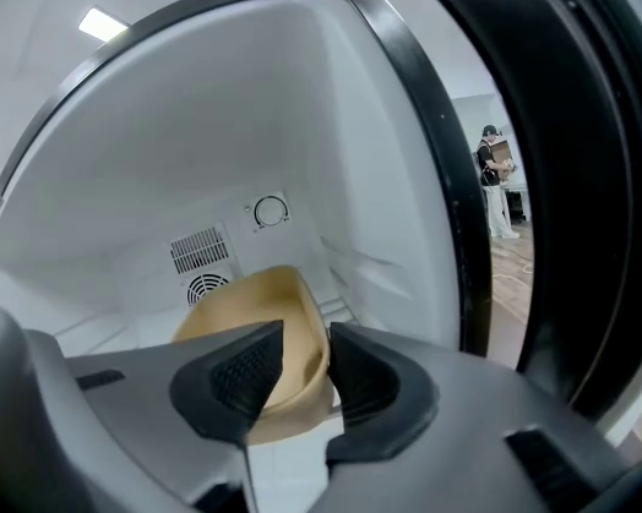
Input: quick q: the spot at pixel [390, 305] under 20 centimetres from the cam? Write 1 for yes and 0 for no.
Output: 1
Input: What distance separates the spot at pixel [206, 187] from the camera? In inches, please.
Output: ~8 inches.
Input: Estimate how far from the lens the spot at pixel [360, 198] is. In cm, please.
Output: ~8 centimetres.
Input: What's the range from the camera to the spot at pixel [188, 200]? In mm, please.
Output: ~209 millimetres.
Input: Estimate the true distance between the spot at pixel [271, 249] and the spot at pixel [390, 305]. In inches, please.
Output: ~8 inches.
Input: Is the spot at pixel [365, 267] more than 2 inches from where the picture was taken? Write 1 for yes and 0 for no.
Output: 1
